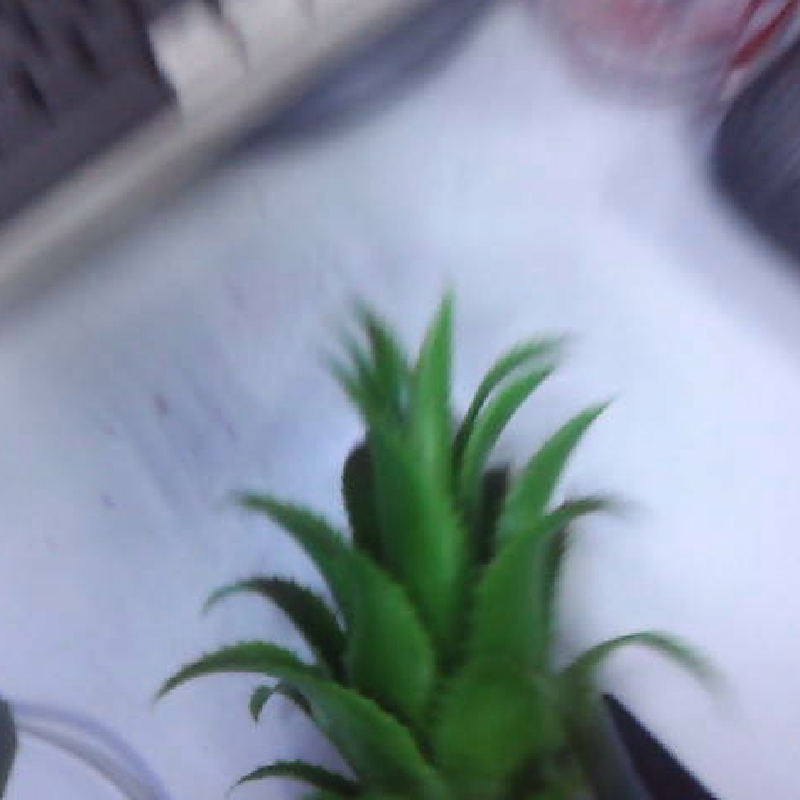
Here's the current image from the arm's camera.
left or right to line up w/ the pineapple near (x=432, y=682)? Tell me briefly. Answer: Relative to the end effector, the pineapple near (x=432, y=682) falls on the right.
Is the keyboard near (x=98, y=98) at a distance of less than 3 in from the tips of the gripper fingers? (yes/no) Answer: no
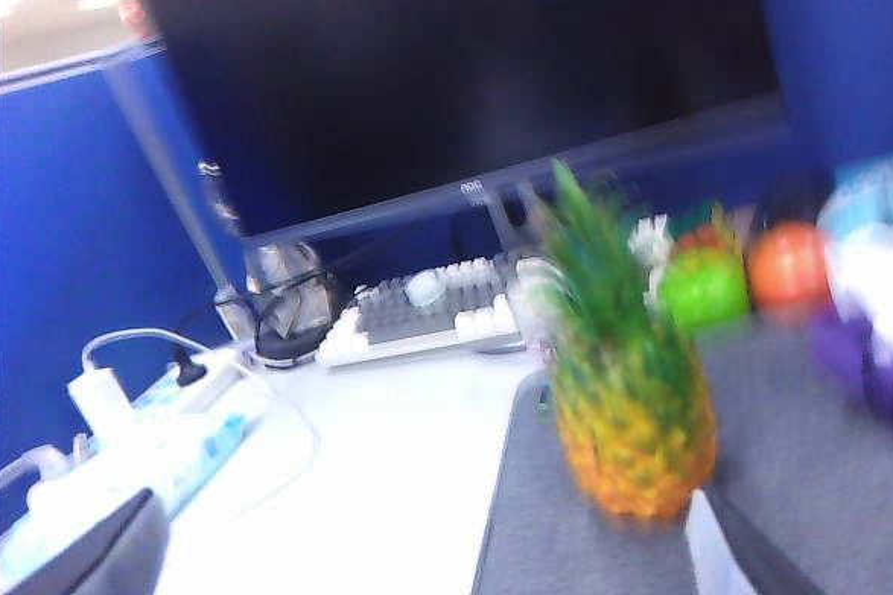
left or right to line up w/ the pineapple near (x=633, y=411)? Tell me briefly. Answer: Relative to the end effector, the pineapple near (x=633, y=411) falls on the right.
